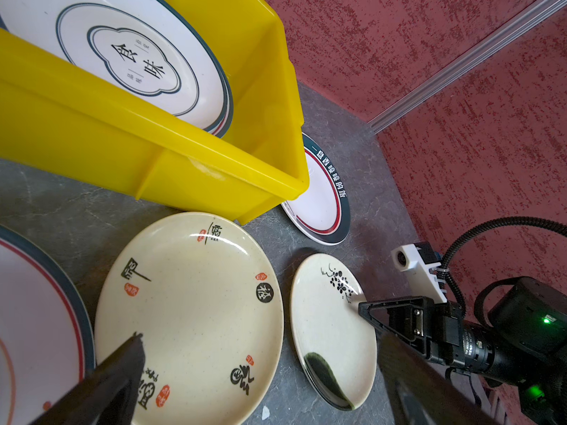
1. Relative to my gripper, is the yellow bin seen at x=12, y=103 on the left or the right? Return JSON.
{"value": "left"}
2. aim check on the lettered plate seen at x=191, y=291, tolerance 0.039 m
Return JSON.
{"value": false}
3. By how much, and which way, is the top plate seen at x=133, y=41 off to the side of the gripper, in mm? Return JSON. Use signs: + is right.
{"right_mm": -122}
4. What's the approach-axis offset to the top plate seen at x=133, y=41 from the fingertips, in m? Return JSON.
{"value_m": 0.217}
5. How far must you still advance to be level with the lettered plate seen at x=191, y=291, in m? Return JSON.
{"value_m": 0.088}
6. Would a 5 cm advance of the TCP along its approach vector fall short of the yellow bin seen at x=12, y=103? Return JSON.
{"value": true}
